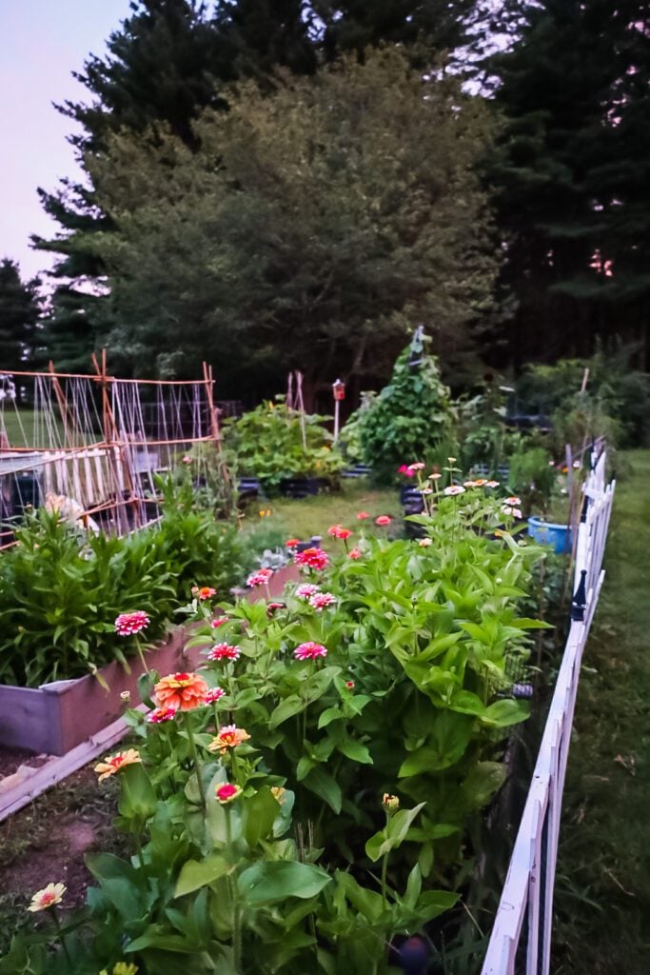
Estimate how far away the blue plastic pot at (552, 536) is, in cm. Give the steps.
Edges: (527, 531), (571, 541)
Actual span ≈ 21.4 cm
Span in the image = sqrt((571 - 527)^2 + (541 - 531)^2) = 45 px
Focal length ≈ 690 px
Depth = focal length * actual span / span in the image = 690 * 21.4 / 45 = 328.1 cm
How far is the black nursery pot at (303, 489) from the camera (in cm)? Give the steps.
Edges: (279, 488), (321, 488)
Actual span ≈ 39.8 cm
Span in the image = 321 - 279 = 42 px
Depth = focal length * actual span / span in the image = 690 * 39.8 / 42 = 653.9 cm
